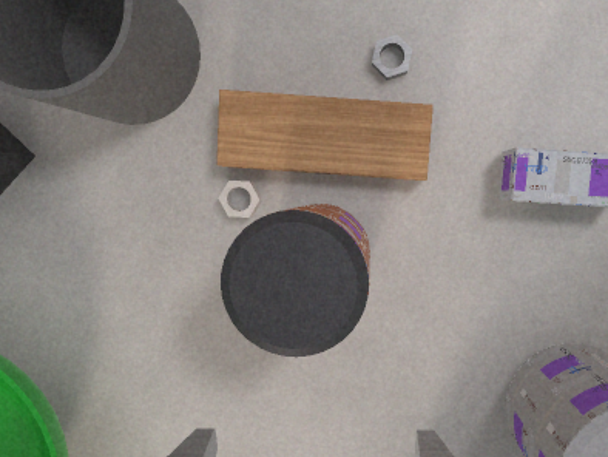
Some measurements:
- What's the camera depth reading for the block seen at [324, 135]? Report lengths in meters.
- about 0.332 meters
- how far away is the mug seen at [65, 16] from the camera in this shot
Report lengths in meters.
- about 0.359 meters
- For this image, determine the depth of the box seen at [567, 178]. Report lengths in meters.
- about 0.309 meters
- Depth of the nut seen at [230, 206] from the viewer? Report lengths in meters.
- about 0.355 meters
- How far off is the can seen at [298, 280] from whoever took this picture? Report lengths in meters.
- about 0.226 meters
- Looking at this photo, what's the depth of the spot at pixel [306, 247]? Report lengths in meters.
- about 0.225 meters
